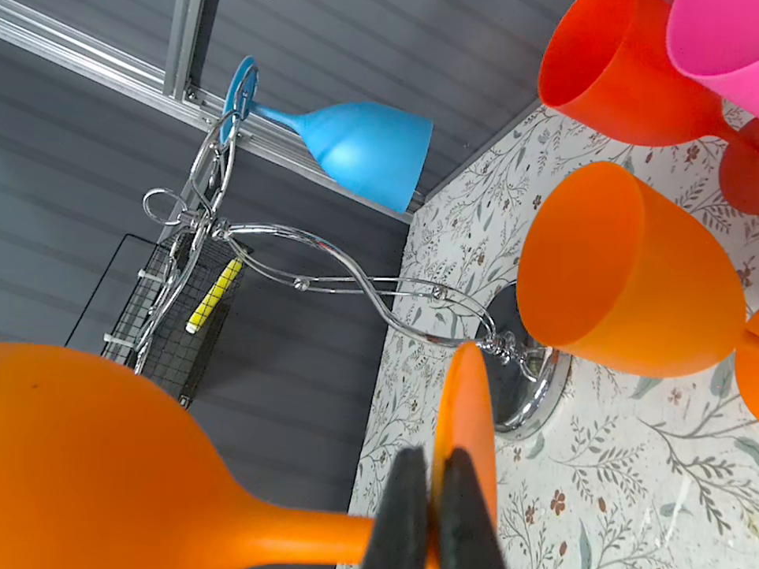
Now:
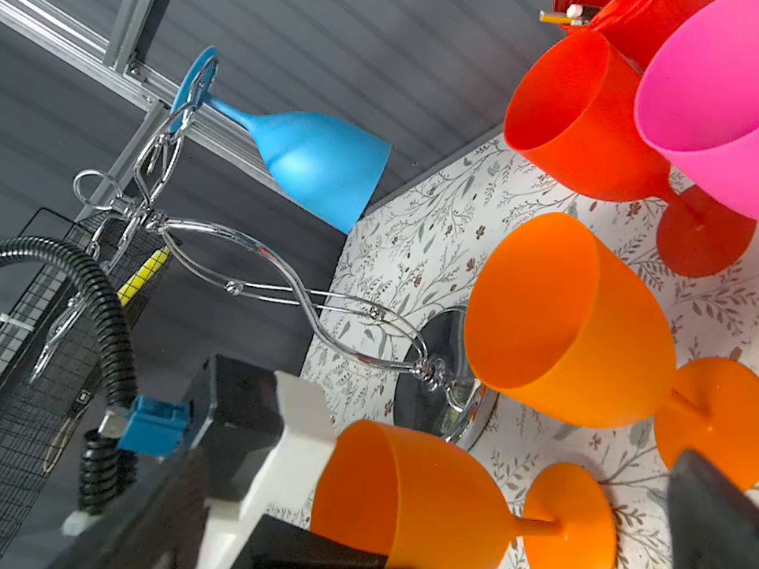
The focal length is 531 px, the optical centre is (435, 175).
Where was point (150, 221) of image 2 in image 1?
[215, 230]
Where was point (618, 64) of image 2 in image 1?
[649, 0]
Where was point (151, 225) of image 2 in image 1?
[217, 234]
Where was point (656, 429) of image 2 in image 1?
[737, 377]
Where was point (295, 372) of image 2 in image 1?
[375, 362]
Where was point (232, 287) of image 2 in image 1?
[299, 283]
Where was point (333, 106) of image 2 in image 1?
[379, 100]
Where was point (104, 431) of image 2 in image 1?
moved
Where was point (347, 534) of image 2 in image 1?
hidden
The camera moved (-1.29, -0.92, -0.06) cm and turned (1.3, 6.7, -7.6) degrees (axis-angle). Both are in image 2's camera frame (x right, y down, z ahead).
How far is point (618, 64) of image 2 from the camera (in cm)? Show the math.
In image 1: (649, 0)
Lens distortion: small, but non-square pixels can throw off triangulation
Depth by eye ≈ 29.4 cm
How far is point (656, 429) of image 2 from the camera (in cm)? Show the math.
In image 1: (737, 377)
Lens distortion: small, but non-square pixels can throw off triangulation
Depth by eye ≈ 34.1 cm
